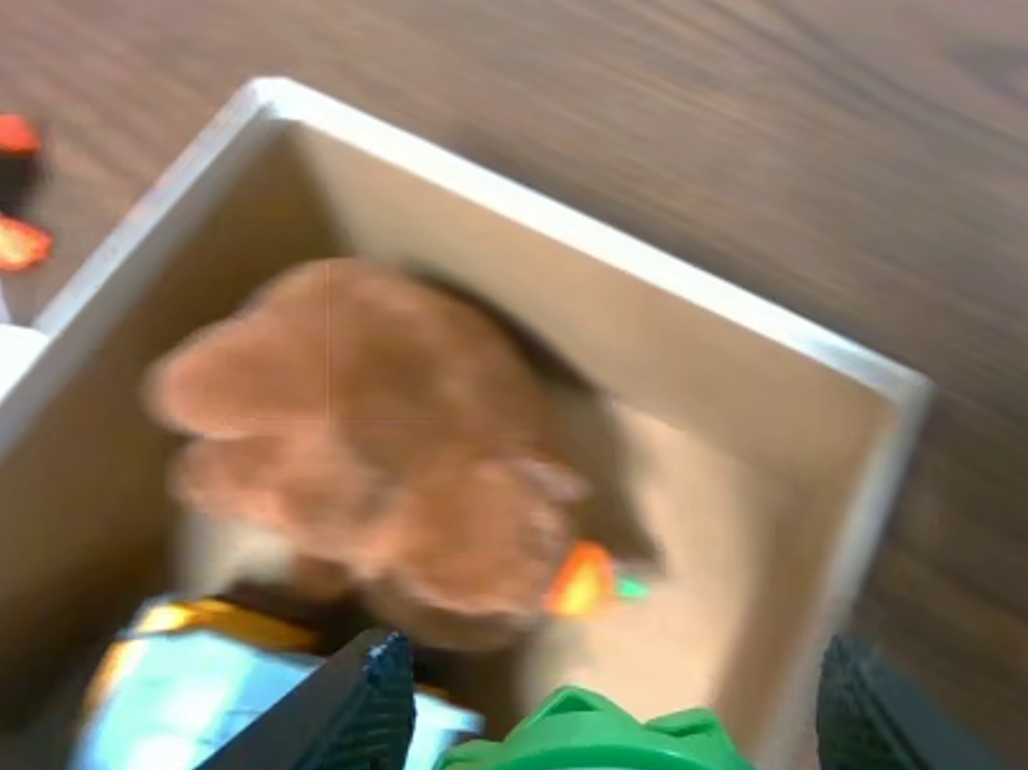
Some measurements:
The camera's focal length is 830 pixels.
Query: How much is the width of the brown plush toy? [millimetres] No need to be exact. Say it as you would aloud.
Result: one hundred thirteen millimetres
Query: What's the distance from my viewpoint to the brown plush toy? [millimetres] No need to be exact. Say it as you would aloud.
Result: two hundred eleven millimetres
